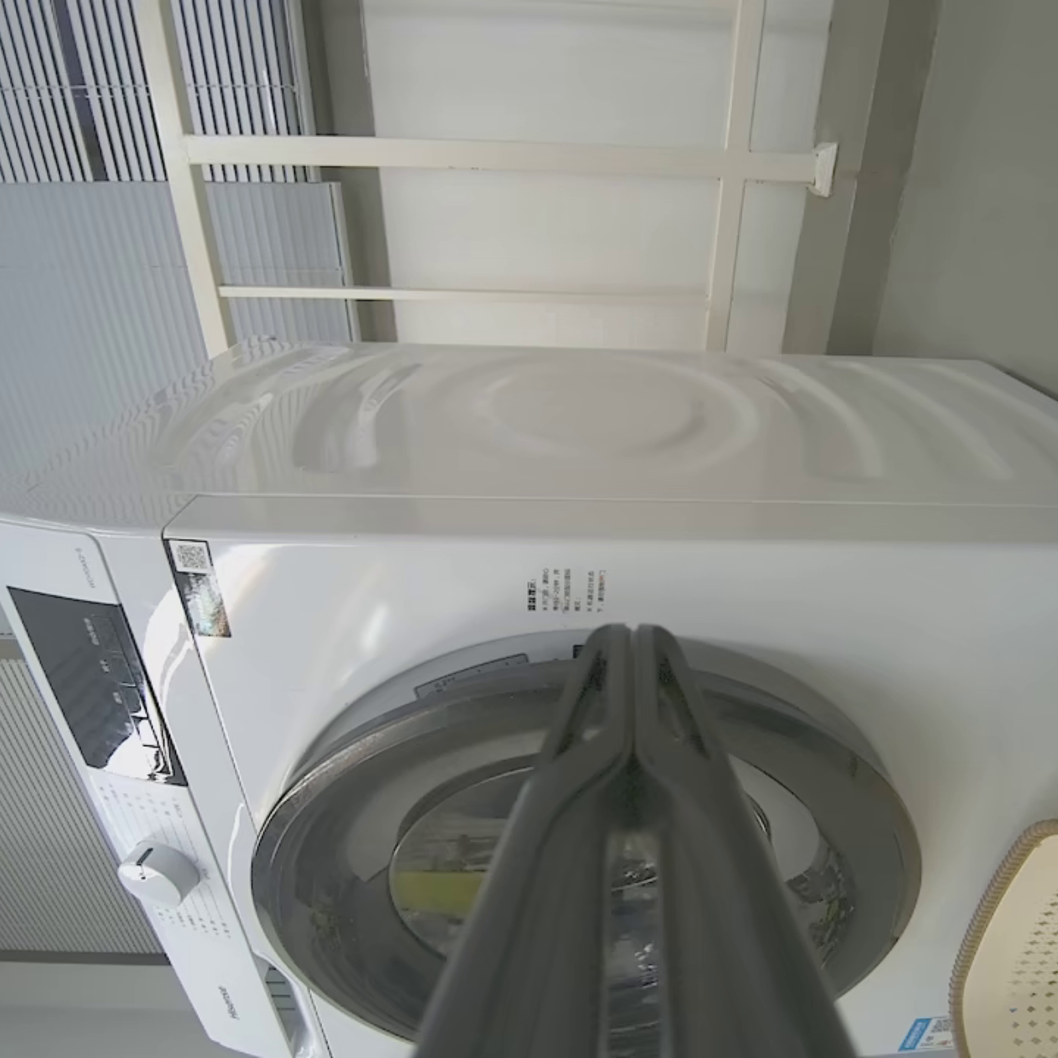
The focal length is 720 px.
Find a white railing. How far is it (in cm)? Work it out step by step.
Position in the image: (725, 163)
Edges: (168, 177), (832, 177)
Span in the image = 832 − 168 = 664 px
Real span ≈ 84.8 cm
Distance = focal length × real span ÷ span in the image = 720 × 84.8 ÷ 664 = 92.0 cm
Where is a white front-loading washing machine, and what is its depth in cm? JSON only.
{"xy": [313, 567], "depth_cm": 38.3}
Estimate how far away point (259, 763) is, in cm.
45.1
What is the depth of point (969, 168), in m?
0.769
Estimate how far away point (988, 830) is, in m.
0.495
